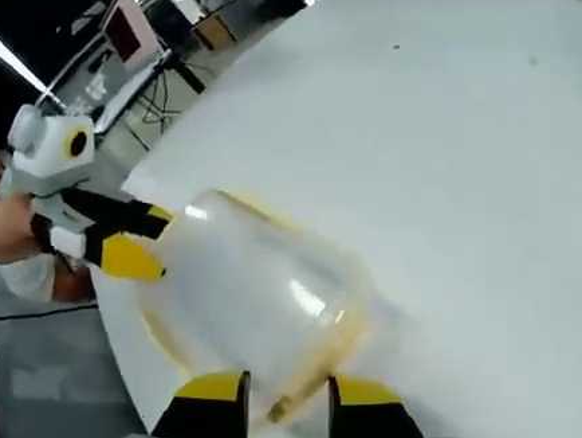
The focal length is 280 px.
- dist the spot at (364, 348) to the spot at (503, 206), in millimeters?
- 148 millimeters
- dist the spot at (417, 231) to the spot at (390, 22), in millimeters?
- 468 millimeters
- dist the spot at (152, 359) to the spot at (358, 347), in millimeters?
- 223 millimeters
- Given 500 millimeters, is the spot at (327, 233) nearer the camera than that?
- yes
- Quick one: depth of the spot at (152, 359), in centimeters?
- 25.4 centimeters
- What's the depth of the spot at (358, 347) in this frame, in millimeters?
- 172 millimeters
